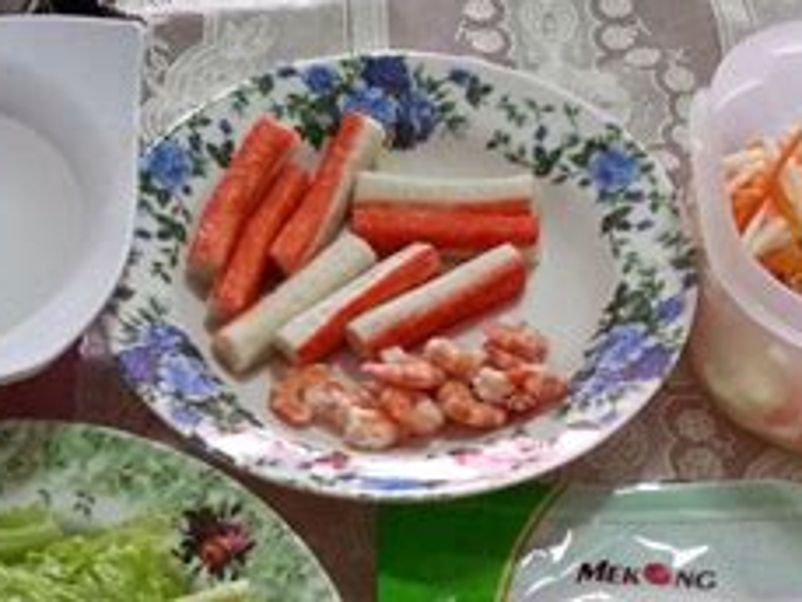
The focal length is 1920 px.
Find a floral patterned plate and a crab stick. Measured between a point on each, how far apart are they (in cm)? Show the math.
Floral patterned plate: at (436, 134), depth ~ 72.0 cm
Crab stick: at (443, 229), depth ~ 69.1 cm
Gap in the image plane ~ 4.0 cm
Depth gap = 72.0 - 69.1 = 2.9 cm
Total distance = sqrt(gap in the image plane**2 + depth gap**2) = sqrt(4.0**2 + 2.9**2) = 4.9 cm
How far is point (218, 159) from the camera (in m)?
0.699
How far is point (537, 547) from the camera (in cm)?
62.4
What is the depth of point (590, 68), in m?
0.768
